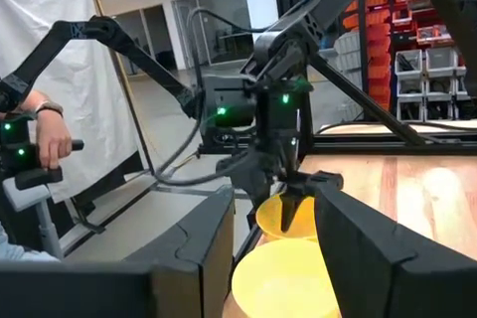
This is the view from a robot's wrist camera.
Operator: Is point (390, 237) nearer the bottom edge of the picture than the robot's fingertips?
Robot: Yes
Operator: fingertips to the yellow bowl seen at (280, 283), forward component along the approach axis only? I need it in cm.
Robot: Approximately 20.0 cm
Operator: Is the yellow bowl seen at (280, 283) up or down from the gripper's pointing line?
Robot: Down
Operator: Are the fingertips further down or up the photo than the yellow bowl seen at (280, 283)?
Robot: Up
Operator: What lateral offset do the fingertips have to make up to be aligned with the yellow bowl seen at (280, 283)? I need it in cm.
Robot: Right 3.8 cm
